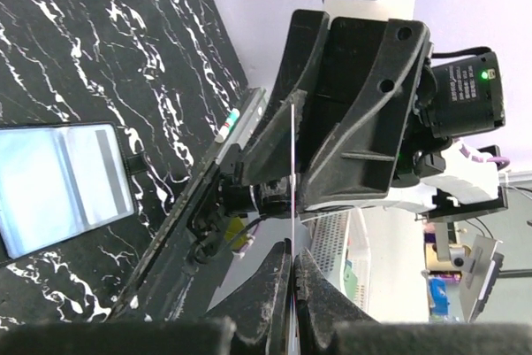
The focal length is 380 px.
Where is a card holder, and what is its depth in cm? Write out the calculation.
Pixel: (44, 173)
Edges: (38, 126), (72, 238)
Apparent size = sqrt((72 - 38)^2 + (238 - 126)^2) = 117 px
Real size: about 9.8 cm
Distance = focal length * real size / apparent size = 380 * 9.8 / 117 = 31.8 cm
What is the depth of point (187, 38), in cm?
55.3
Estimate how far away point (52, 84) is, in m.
0.341
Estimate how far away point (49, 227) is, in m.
0.314
